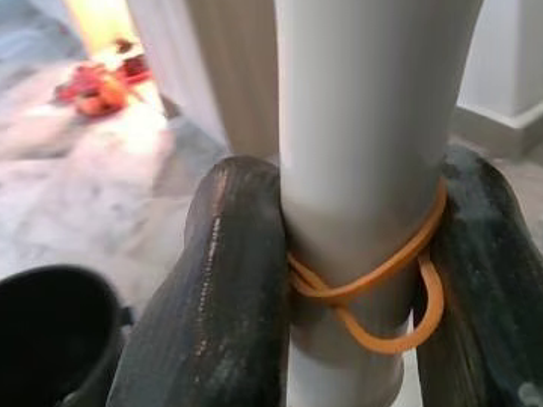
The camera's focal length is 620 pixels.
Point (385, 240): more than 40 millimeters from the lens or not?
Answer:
Yes
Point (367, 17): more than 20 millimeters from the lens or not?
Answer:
Yes
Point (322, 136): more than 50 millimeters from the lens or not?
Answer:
Yes
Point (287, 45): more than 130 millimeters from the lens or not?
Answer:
No
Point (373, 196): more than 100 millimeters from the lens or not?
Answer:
No
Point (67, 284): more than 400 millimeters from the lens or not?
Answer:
Yes
